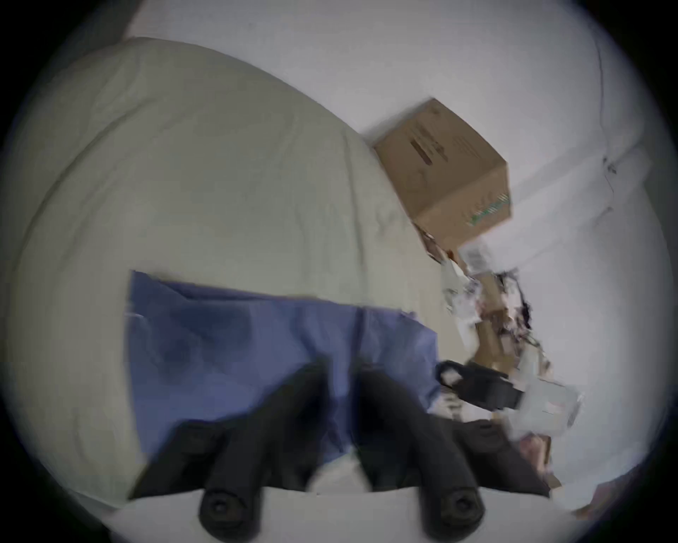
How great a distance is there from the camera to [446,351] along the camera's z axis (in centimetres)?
51.3

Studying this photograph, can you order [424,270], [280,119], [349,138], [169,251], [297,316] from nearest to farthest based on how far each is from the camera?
1. [169,251]
2. [297,316]
3. [280,119]
4. [424,270]
5. [349,138]

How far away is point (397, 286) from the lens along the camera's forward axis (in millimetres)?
431

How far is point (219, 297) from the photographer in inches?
6.43

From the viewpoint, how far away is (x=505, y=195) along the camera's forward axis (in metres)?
0.65

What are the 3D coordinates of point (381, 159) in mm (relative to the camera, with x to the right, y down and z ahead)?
(238, -637, 1004)

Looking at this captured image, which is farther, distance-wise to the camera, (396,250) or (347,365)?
(396,250)

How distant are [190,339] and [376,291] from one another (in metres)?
0.30

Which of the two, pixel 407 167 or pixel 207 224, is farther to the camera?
pixel 407 167

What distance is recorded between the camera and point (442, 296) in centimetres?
69.0

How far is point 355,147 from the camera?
2.396 ft

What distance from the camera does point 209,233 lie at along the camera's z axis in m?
0.18

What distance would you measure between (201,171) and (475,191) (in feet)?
2.83

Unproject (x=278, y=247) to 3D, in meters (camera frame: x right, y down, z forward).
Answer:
(-0.076, -0.031, 0.241)

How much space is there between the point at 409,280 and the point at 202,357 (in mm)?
472

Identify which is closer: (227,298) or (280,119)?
(227,298)

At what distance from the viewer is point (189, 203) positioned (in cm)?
17.0

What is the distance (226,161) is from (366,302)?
1.000ft

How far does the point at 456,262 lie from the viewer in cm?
119.0

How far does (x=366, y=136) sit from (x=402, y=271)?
2.965 ft

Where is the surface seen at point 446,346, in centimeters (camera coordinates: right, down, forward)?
(33.0, 22.6, 53.4)

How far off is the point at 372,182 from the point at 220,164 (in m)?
0.54

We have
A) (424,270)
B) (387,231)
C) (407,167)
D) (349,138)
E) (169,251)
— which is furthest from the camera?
(407,167)
